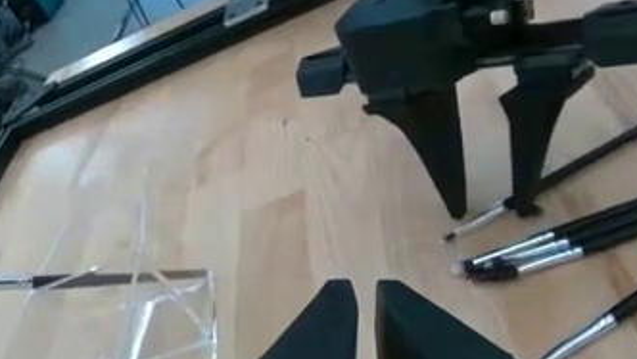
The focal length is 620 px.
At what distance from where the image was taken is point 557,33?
0.888 ft

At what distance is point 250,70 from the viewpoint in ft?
1.955

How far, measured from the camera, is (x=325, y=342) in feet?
0.257

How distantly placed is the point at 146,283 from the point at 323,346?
0.362 m

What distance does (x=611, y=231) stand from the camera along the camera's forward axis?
29.1 centimetres

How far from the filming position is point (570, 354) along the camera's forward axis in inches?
10.18

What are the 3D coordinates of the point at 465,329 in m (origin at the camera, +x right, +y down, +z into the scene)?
(0.019, 0.020, 0.083)

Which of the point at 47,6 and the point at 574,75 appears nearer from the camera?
the point at 574,75

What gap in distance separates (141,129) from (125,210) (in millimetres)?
125

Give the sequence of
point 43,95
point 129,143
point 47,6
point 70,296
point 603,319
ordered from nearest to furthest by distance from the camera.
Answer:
1. point 603,319
2. point 70,296
3. point 129,143
4. point 43,95
5. point 47,6

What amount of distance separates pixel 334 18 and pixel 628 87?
0.306 meters

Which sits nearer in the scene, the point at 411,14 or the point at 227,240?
the point at 411,14

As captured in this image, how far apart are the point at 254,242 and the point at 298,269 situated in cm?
4.7

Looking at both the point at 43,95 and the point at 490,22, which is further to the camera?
the point at 43,95

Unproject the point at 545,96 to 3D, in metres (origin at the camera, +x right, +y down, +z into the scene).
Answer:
(0.101, -0.037, 0.281)

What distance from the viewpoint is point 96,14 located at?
400.3cm

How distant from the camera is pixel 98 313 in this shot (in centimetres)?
41.2

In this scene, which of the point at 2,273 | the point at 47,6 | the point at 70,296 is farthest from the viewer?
the point at 47,6

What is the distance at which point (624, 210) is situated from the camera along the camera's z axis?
0.970 feet

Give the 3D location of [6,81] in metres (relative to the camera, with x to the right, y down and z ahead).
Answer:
(-1.284, -0.402, 2.516)

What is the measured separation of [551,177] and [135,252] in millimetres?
287

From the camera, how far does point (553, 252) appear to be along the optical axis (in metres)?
0.294

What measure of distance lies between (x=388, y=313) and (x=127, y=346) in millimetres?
324
